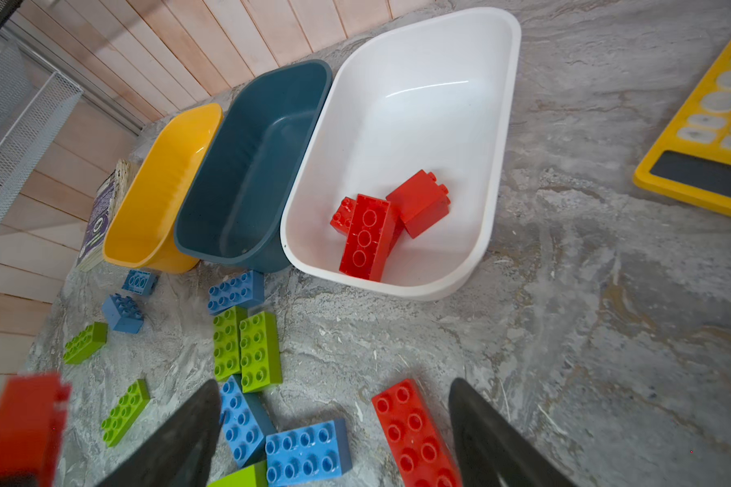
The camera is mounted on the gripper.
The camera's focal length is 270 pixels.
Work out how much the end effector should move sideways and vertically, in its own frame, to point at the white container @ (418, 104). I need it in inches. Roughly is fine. The in-plane displacement from the gripper axis to the white container @ (418, 104) amounts to 4 inches to the right and 3 inches up.
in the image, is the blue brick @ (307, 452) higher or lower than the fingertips In the image, the blue brick @ (307, 452) appears lower than the fingertips.
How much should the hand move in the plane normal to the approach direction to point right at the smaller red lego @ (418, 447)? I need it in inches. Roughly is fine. Shift 2 inches to the right and 4 inches down.
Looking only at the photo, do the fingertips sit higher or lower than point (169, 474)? In the photo, the fingertips appear higher than point (169, 474).
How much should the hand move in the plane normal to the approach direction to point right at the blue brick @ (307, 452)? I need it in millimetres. Aligning the claw with the blue brick @ (307, 452) in the gripper frame takes 17 millimetres to the left and 139 millimetres down.
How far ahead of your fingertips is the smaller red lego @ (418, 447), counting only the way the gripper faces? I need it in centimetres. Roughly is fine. Still 4 centimetres.
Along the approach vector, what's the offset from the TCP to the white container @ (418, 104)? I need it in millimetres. 270 millimetres or so.
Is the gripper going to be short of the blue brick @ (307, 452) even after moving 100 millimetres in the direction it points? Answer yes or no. no
